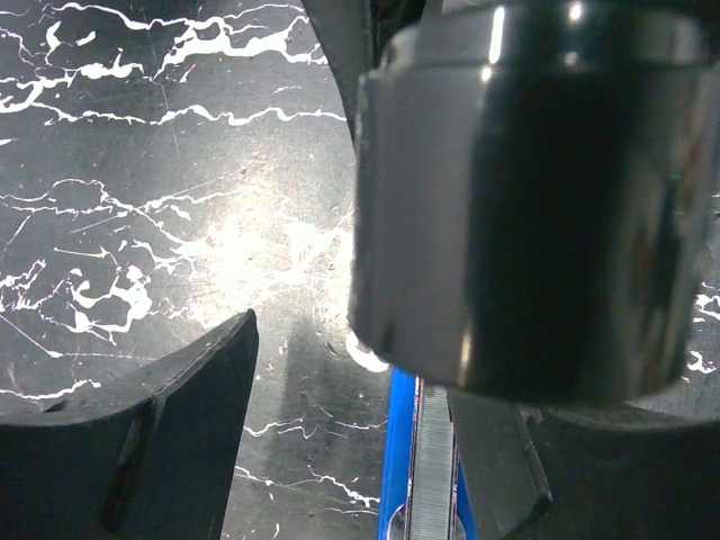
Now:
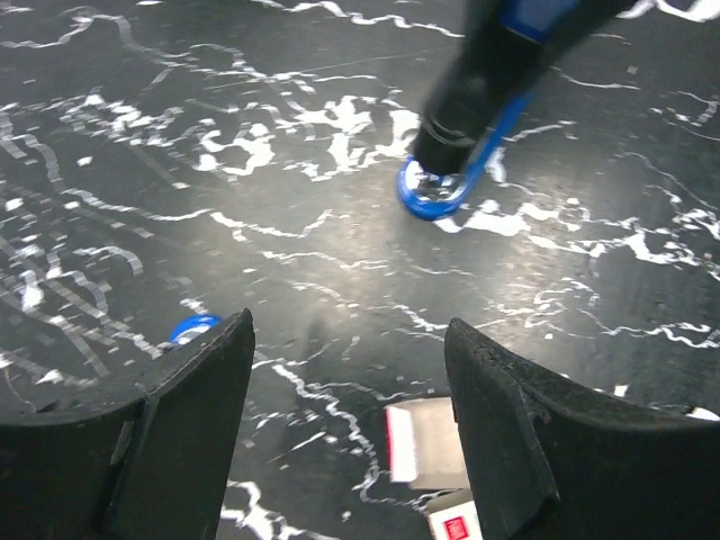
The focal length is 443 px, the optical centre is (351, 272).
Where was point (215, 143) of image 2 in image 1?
[86, 297]
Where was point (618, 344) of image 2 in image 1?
hidden
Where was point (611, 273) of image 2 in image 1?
hidden
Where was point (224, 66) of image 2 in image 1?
[90, 203]
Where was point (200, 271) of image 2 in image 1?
hidden
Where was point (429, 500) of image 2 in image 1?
out of view
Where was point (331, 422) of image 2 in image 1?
out of view
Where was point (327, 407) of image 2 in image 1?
out of view
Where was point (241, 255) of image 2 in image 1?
hidden
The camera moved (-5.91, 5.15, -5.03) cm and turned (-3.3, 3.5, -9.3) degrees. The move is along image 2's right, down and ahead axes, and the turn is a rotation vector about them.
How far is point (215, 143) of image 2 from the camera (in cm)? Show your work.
Same point in image 1: (86, 297)
Lens distortion: small
With the camera's turn undone = (86, 297) rotated by (3.3, -3.5, 9.3) degrees = (49, 225)
Disparity in x = 49 − 215 = -166 px
Pixels from centre = 49 − 351 = -302 px
Depth = (focal length × move right − pixels from centre × move ahead) ÷ disparity = (443 × (-5.91) − (-302) × (-5.03)) ÷ (-166) = (-2618.13 − 1519.06) ÷ (-166) = -4137.19 ÷ (-166) = 24.9 cm
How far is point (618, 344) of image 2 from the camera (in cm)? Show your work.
Same point in image 1: hidden, so can't triangulate
Estimated depth ≈ 22.0 cm
